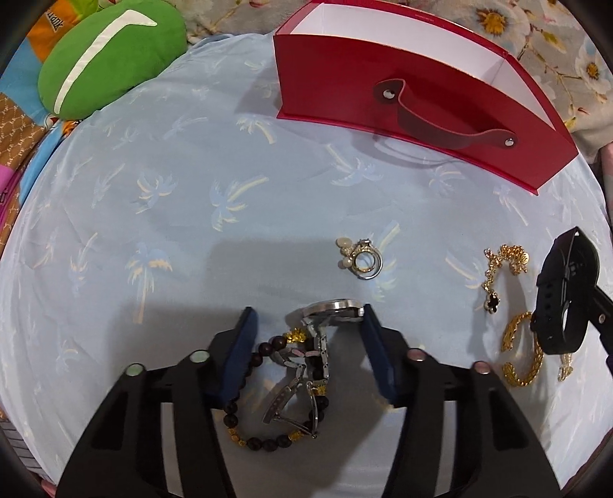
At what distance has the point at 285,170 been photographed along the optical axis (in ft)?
0.57

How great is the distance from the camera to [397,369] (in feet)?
0.23

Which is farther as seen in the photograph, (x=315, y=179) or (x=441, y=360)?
(x=315, y=179)

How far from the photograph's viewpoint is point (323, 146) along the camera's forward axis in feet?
0.61

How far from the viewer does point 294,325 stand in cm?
12.5

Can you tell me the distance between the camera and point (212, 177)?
0.561 ft

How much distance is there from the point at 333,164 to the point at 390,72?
92 mm

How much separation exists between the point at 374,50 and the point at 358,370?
213 mm

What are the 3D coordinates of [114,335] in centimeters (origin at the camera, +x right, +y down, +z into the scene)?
(-13.2, 6.0, 11.4)

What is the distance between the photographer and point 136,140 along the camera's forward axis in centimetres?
20.1

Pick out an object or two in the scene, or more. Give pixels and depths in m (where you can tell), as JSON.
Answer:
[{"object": "dark bead bracelet", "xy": [267, 390]}, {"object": "black clover charm", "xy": [492, 302], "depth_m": 0.127}, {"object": "green cushion", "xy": [111, 50]}, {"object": "silver watch", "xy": [332, 308], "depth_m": 0.110}]

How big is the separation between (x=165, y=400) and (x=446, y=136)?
0.732 ft

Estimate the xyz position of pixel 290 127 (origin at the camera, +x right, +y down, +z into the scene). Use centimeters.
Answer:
(-1.5, -11.3, 19.9)

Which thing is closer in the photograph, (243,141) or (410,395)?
(410,395)

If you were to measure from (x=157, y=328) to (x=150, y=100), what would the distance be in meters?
0.33

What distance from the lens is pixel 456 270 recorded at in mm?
141

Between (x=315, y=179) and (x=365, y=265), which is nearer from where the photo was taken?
(x=365, y=265)

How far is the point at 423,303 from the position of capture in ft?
0.43
